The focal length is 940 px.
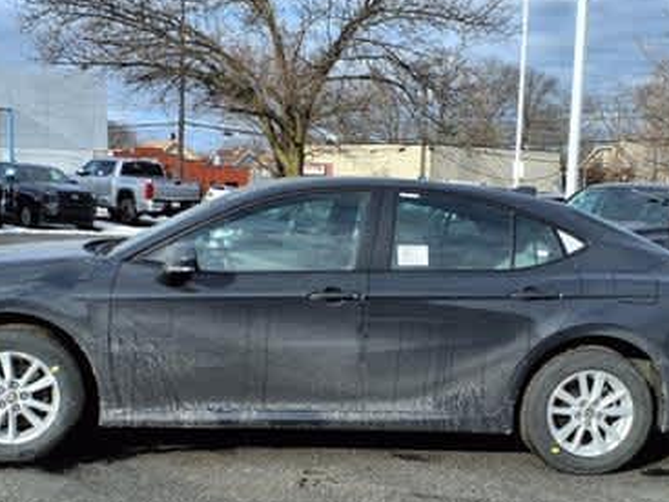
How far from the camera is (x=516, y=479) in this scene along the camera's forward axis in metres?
5.00

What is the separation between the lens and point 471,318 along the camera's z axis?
503cm

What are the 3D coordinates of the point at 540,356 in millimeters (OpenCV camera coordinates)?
(1116, 575, 5112)

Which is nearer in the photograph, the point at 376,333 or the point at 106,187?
the point at 376,333

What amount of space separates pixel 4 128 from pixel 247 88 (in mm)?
27748

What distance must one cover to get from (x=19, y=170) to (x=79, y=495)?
2275cm

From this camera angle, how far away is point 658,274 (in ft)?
17.3

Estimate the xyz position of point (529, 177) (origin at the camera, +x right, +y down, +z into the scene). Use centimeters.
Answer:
(1345, -499, 6584)

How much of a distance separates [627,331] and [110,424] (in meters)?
2.83

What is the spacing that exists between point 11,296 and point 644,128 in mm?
43155

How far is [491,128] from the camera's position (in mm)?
31659

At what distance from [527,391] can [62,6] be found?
2380 cm

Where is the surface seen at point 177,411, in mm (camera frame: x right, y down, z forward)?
(-827, 846, 4915)

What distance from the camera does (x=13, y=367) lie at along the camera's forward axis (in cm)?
491

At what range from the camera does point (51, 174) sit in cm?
2631

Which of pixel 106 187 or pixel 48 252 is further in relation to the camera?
pixel 106 187

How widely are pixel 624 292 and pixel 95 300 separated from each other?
9.32 ft

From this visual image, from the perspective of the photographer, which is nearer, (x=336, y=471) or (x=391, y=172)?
(x=336, y=471)

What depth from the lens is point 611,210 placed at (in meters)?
11.2

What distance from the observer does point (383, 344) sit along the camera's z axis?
497 centimetres

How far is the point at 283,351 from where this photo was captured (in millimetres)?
4910

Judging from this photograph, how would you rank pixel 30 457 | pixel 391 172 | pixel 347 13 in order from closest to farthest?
1. pixel 30 457
2. pixel 347 13
3. pixel 391 172

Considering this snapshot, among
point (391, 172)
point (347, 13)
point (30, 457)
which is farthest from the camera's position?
point (391, 172)
